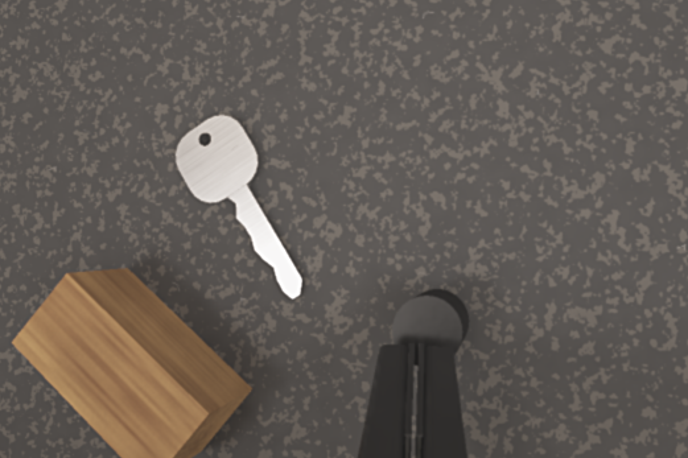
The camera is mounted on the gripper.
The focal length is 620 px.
The Euclidean distance from the gripper fingertips to the cap is 0.3 inches.
The Euclidean distance from the gripper fingertips to the block is 2.8 inches.
The Euclidean distance from the gripper fingertips to the key is 2.9 inches.
